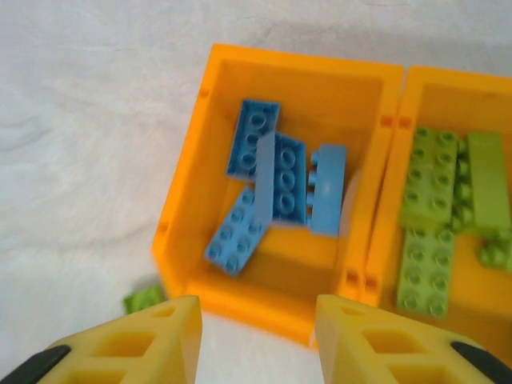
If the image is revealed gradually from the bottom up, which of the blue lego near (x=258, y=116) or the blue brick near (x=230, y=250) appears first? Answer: the blue brick
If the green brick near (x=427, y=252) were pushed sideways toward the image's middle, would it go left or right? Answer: left
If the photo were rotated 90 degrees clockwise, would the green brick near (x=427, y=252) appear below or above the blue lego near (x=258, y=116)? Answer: below
